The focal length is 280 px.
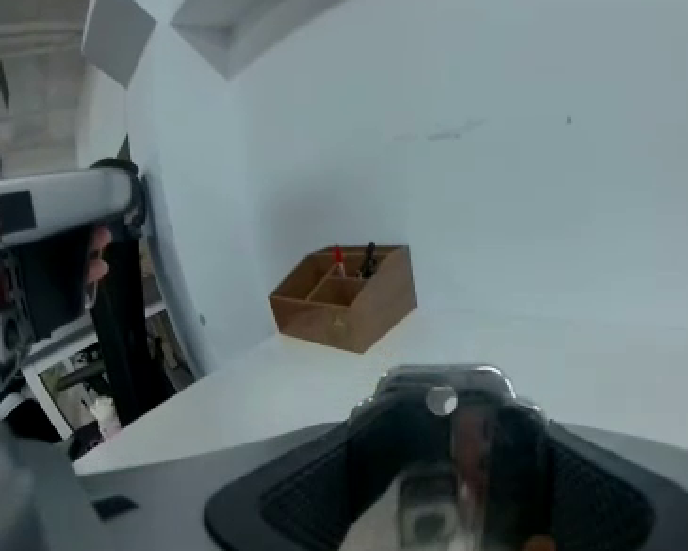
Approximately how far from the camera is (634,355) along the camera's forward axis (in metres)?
0.215

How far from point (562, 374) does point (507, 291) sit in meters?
0.155

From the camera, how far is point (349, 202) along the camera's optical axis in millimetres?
529

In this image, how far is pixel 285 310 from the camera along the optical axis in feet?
1.578

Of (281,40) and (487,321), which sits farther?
(281,40)

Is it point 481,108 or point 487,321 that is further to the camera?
point 487,321

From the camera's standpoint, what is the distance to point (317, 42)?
47.3 centimetres

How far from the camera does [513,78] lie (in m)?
0.277

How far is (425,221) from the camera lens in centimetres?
43.3

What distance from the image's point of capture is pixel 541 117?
0.268 metres

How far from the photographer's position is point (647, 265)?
219mm

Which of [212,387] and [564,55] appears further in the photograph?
[212,387]

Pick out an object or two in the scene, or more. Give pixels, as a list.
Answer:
- box [344,297]

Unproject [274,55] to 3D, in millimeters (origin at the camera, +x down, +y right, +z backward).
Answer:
(-464, -181, -559)

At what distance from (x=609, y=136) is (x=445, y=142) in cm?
22.1

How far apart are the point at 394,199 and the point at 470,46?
0.256m

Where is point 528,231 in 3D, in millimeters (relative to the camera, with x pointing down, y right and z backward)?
(-63, 242, -323)

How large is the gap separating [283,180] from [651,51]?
0.672 metres
